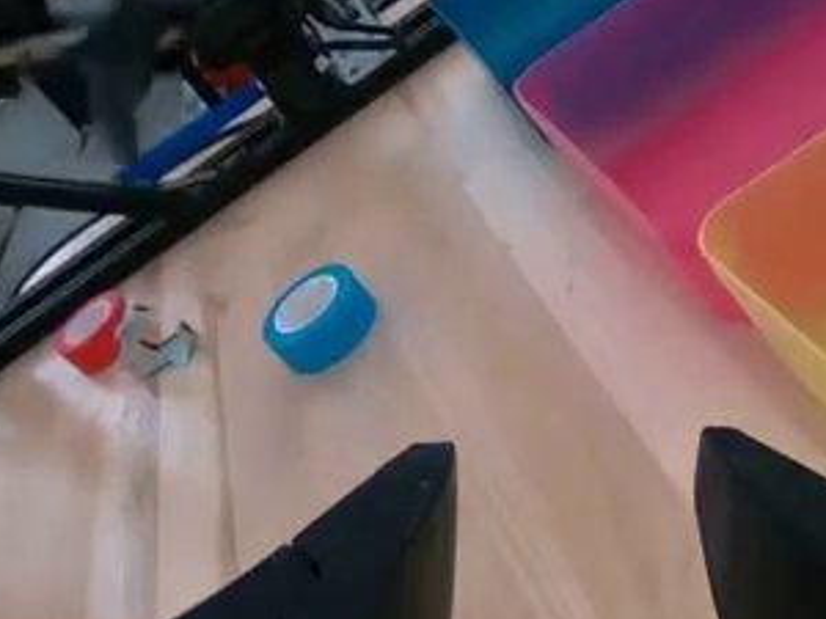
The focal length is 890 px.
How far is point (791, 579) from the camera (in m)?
0.079
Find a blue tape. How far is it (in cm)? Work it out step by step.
Pixel: (318, 320)
Edge pixels: (274, 354), (364, 286)
Size in the image = √((364 - 274)² + (354 - 286)²) = 113 px
Real size ≈ 6.2 cm
Distance from the camera = focal length × real size / size in the image = 890 × 6.2 / 113 = 48.8 cm
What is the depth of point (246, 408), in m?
0.509
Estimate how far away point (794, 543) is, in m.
0.077
